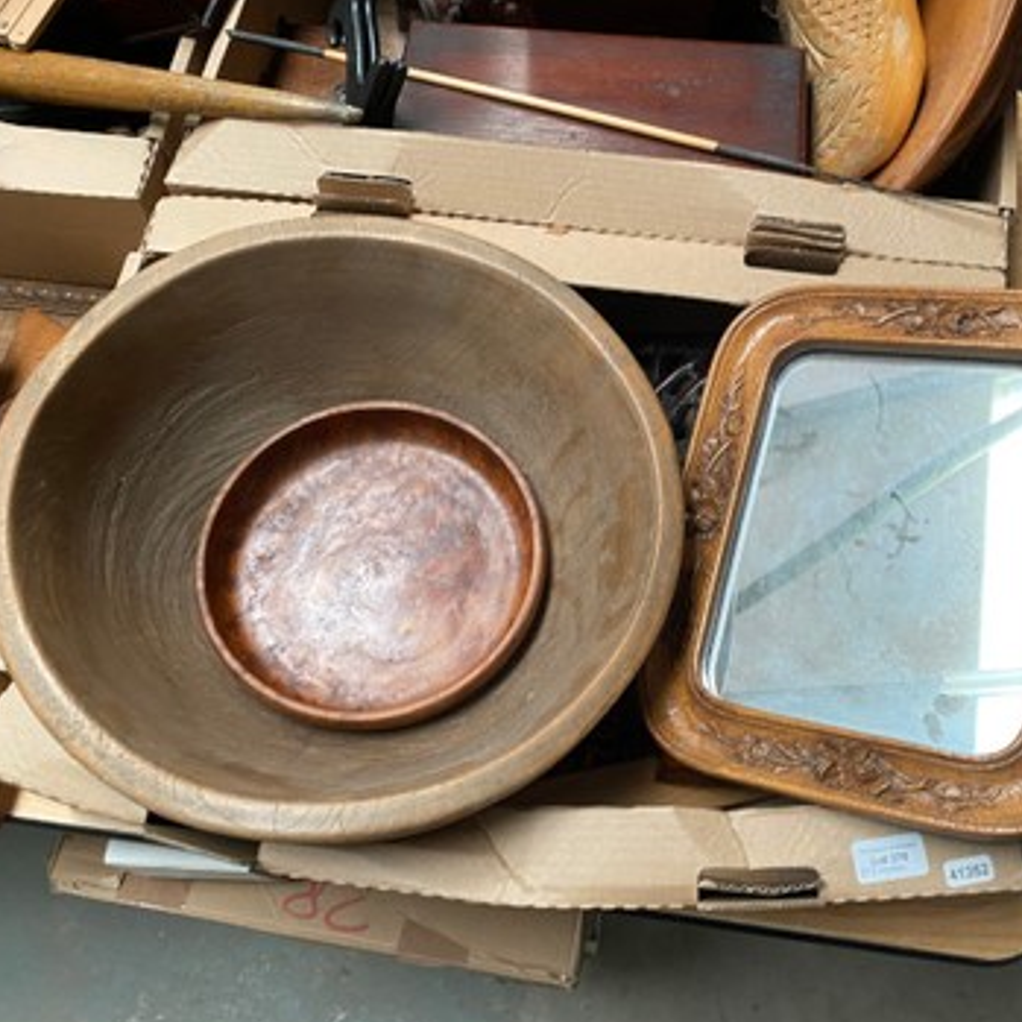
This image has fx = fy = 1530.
sensor-to-wooden stick at (554, 106) distance - 97.5 cm
the large turned wooden bowl at (226, 399) z distance from camera - 90.8 cm
the mirror glass at (897, 546) observed depth - 85.7 cm
